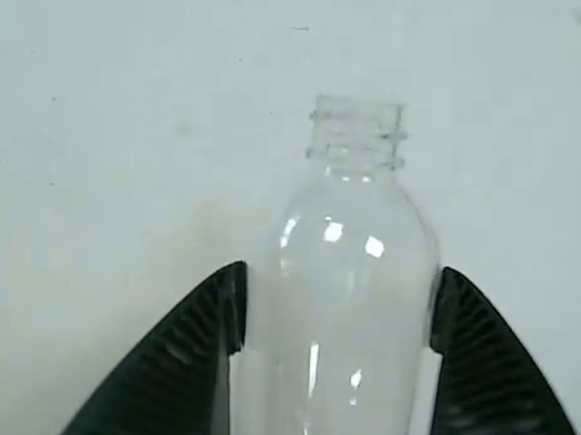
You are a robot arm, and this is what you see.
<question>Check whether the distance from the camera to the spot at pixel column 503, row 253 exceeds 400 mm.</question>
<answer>No</answer>
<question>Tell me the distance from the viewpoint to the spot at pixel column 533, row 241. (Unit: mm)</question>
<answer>183 mm</answer>
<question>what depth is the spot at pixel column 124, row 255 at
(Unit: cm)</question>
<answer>18.4 cm</answer>
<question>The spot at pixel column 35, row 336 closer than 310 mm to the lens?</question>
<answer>Yes</answer>
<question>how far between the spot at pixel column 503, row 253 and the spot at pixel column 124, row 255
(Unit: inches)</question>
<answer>4.8 in</answer>
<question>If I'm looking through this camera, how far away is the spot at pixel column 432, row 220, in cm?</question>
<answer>18.5 cm</answer>
